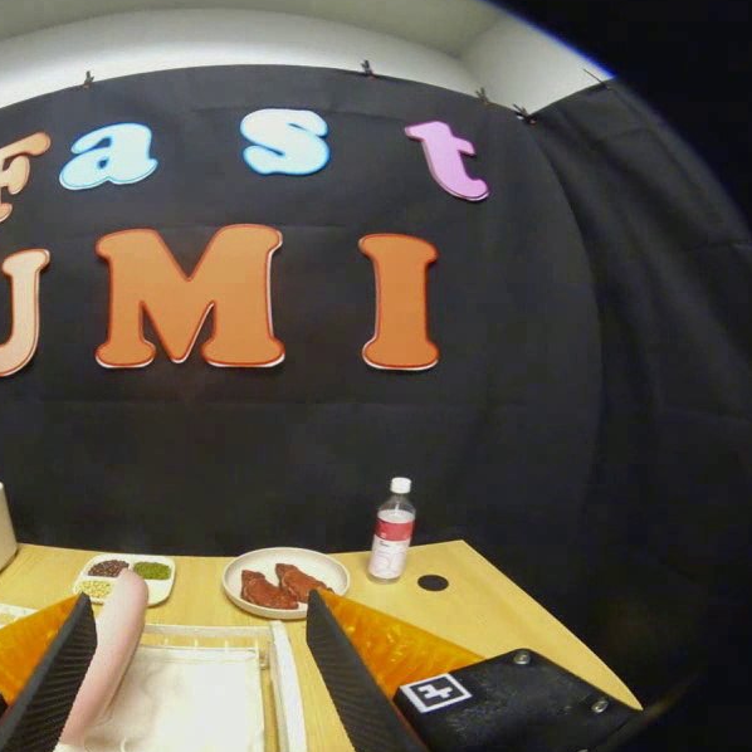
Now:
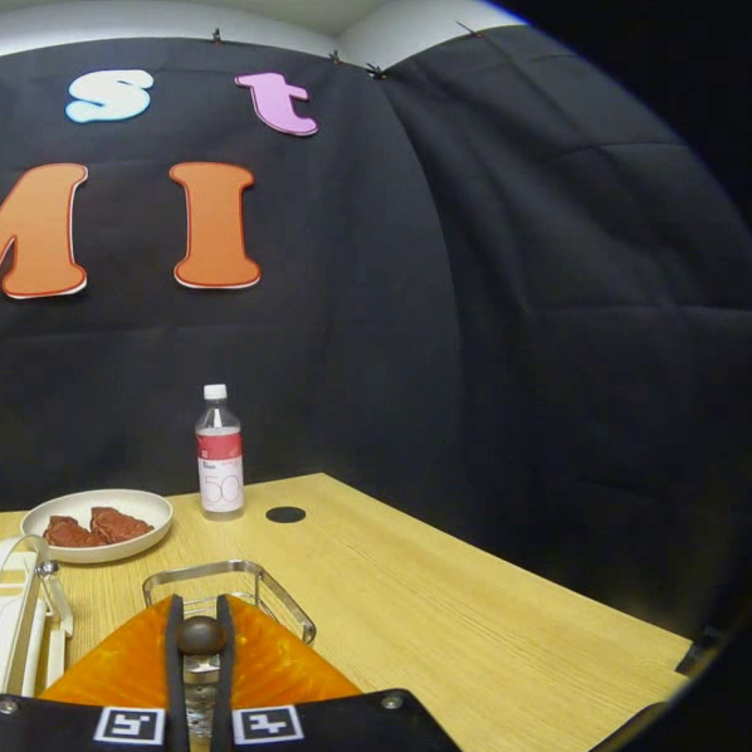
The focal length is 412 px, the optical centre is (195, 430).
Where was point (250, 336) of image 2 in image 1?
[423, 415]
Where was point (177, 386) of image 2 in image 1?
[354, 457]
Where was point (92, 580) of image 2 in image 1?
[288, 637]
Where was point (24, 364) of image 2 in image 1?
[221, 426]
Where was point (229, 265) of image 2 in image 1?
[412, 347]
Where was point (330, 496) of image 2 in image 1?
[465, 568]
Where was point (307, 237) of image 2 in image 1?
[479, 318]
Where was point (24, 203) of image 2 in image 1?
[220, 265]
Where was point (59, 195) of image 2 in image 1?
[255, 261]
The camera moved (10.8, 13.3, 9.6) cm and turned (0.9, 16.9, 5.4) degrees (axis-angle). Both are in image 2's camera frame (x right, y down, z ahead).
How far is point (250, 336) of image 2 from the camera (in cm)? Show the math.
Match in image 1: (423, 415)
Lens distortion: too large to triangulate
Depth ≈ 67.4 cm
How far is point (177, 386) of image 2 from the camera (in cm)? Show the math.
Match in image 1: (354, 457)
Lens distortion: too large to triangulate
Depth ≈ 66.8 cm
